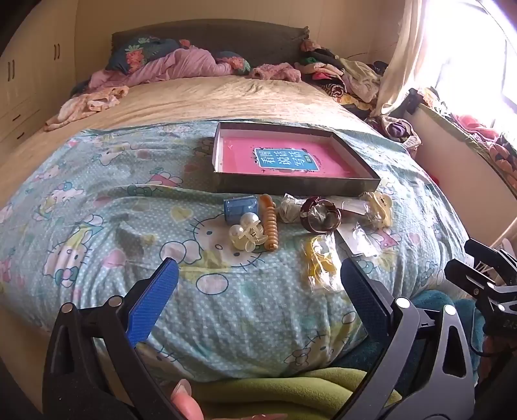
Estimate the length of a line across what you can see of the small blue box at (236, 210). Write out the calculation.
Physical size ≈ 4.3 cm
Edges: (224, 212), (257, 208)
Size in pixels = √((257 - 224)² + (212 - 208)²) = 33 px
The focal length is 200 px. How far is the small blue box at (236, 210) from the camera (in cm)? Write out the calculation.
Distance from the camera = focal length × physical size / size in pixels = 200 × 4.3 / 33 = 26.1 cm
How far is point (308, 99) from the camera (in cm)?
90.7
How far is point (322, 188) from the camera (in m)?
0.312
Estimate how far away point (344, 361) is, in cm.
17.9
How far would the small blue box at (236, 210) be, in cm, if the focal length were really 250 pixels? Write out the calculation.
Distance from the camera = focal length × physical size / size in pixels = 250 × 4.3 / 33 = 32.6 cm
